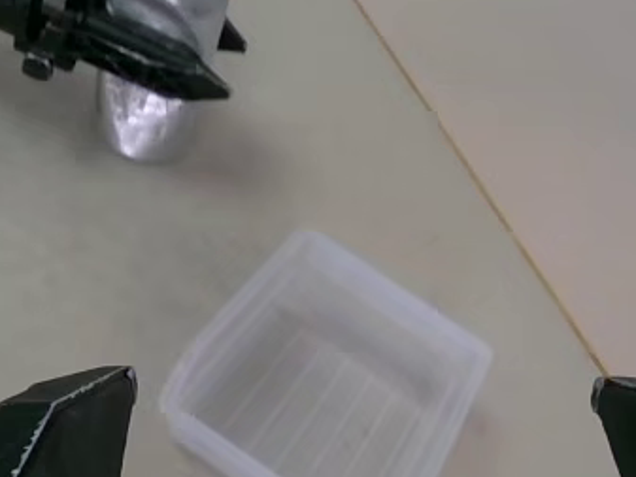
| distance from camera to pixel (x=455, y=359) (centimetres) | 34.1 |
| depth order pixel (x=244, y=344) vs pixel (x=480, y=264) - farther | pixel (x=480, y=264) |
| pixel (x=167, y=462) distance to camera (centimetres) | 27.9 |
| depth to pixel (x=0, y=313) (centimetres) | 29.8 |
| measured depth of pixel (x=114, y=457) (centimetres) | 9.4 |
| real distance pixel (x=114, y=457) to pixel (x=0, y=313) (centimetres) | 22.9 |
| pixel (x=525, y=187) distance from lens (centimetres) | 49.7 |
